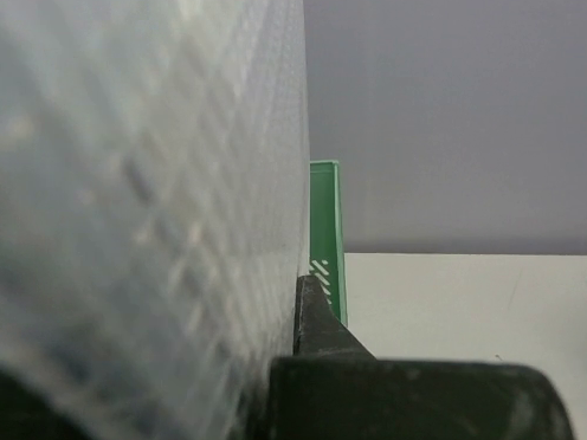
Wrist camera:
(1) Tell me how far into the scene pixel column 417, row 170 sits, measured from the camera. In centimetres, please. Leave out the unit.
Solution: 59.4
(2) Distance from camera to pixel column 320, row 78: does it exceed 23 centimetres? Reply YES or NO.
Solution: YES
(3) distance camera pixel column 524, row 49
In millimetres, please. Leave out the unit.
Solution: 472
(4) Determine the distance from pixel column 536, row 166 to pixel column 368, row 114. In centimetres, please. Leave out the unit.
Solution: 22.3
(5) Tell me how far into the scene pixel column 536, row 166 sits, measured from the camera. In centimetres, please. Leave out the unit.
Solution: 56.7
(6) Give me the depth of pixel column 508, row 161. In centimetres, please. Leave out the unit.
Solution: 56.7
